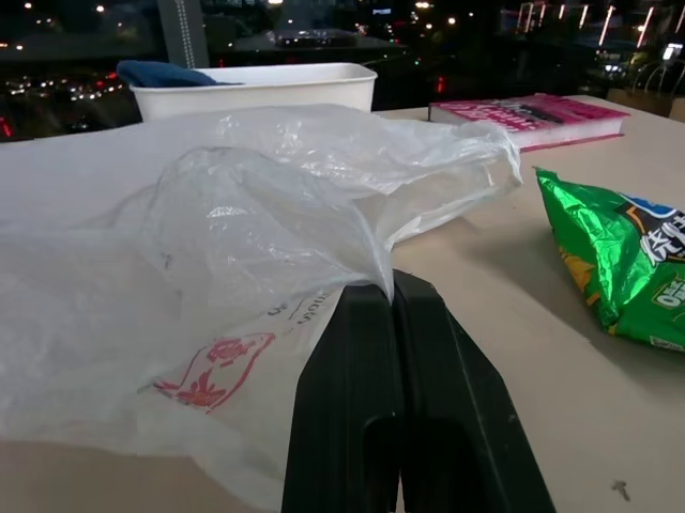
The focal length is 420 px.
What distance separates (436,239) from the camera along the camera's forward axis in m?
0.34

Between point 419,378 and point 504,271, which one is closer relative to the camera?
point 419,378

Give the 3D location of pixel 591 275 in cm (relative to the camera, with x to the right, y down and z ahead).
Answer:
(14.5, 1.0, 24.3)

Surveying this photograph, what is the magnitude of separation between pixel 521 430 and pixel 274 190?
3.34 inches

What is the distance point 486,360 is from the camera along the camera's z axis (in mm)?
67

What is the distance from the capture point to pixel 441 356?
6.6cm

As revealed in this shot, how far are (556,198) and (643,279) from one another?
6.6 cm

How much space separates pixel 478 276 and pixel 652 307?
101 millimetres

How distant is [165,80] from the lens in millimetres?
416

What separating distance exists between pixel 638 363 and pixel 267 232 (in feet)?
0.72

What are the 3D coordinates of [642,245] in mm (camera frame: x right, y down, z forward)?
(177, -8, 246)

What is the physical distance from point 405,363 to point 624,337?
236 millimetres

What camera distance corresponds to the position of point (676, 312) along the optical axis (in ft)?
0.71

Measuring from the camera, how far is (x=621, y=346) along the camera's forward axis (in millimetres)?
236

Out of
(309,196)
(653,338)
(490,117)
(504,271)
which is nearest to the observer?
(309,196)

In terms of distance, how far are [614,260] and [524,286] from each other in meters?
0.06

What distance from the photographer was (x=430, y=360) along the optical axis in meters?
0.07

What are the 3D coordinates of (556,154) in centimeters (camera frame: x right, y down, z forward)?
(27.0, -13.2, 53.0)

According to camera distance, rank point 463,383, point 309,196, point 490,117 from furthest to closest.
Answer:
1. point 490,117
2. point 309,196
3. point 463,383

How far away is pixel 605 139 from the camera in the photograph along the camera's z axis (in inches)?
23.16

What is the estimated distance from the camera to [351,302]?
7.8 cm

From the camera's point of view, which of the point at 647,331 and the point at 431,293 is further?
the point at 647,331
